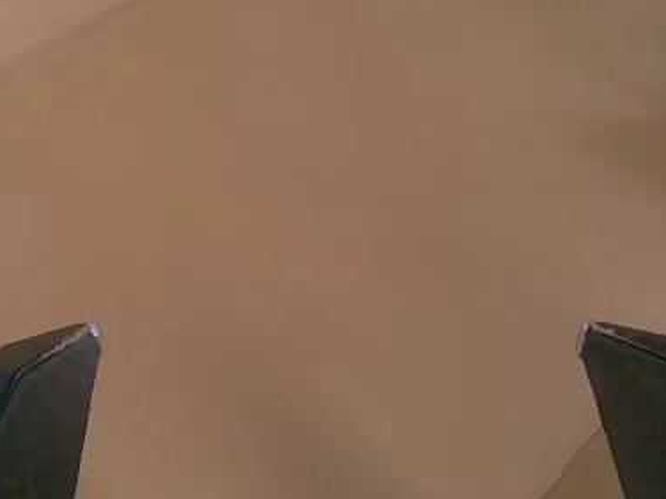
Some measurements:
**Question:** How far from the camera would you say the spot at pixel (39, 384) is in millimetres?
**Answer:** 74 millimetres

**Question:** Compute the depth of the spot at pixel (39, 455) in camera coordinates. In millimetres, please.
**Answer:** 73 millimetres

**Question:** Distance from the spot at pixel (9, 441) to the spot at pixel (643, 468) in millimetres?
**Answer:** 73 millimetres

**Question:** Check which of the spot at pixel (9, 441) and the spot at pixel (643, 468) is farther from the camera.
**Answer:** the spot at pixel (643, 468)

